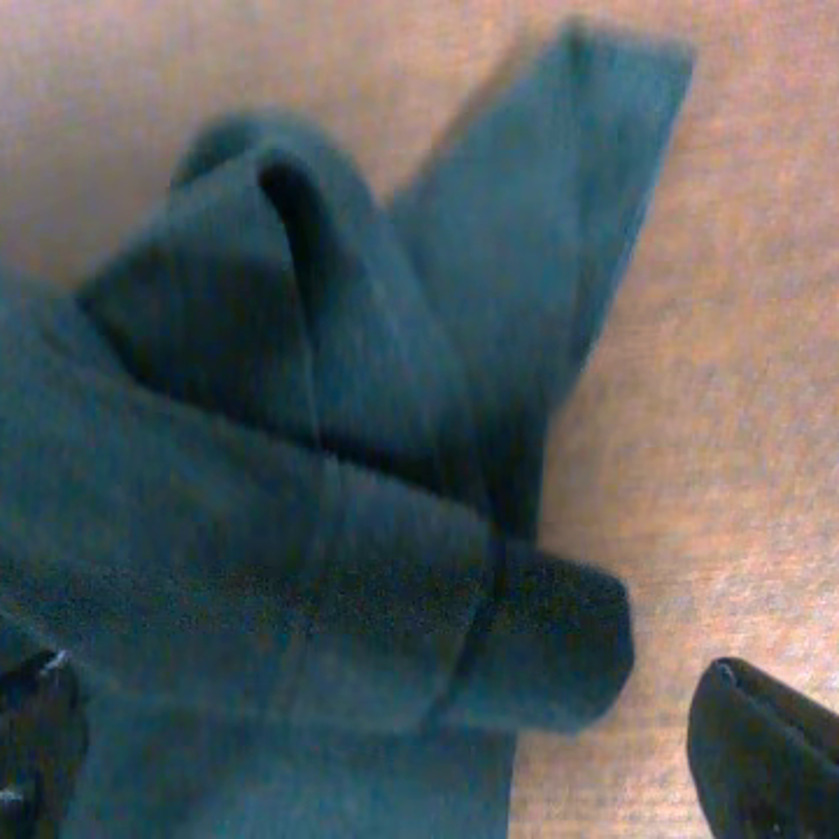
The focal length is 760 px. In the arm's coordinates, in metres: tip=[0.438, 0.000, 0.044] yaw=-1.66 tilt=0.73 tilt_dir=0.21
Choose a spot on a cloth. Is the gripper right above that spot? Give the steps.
Cloth: at (334, 607)
Going straight down, the gripper lands at: (446, 673)
Offset right in the image ≈ -0.019 m
Offset up in the image ≈ 0.011 m
Image right, in the arm's axes = (cos(yaw), sin(yaw)) = (cos(-1.66), sin(-1.66)) = (-0.089, -0.996)
Image up, in the arm's axes = (-sin(yaw), cos(yaw)) = (0.996, -0.089)
Move = offset right × image right + offset up × image up = -0.019 × (-0.089, -0.996) + 0.011 × (0.996, -0.089) = (0.013, 0.018) m
New position = tip + move = (0.438, 0.000) + (0.013, 0.018) = (0.451, 0.018) m
Length of the move = √(0.013² + 0.018²) = 0.022 m
Lined up (within 0.02 m)? 0.022 ≥ 0.02, so no
